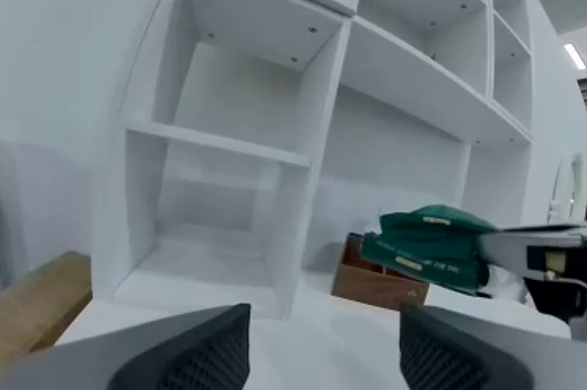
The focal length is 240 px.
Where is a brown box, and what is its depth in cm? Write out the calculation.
Location: (359, 280)
Edge pixels: (340, 263), (427, 288)
Size in the image = sqrt((427 - 340)**2 + (288 - 263)**2) = 91 px
True size ~ 18.5 cm
Distance from the camera = focal length * true size / size in the image = 240 * 18.5 / 91 = 48.8 cm
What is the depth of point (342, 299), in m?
0.462
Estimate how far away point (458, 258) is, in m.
0.208
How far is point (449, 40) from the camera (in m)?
0.605
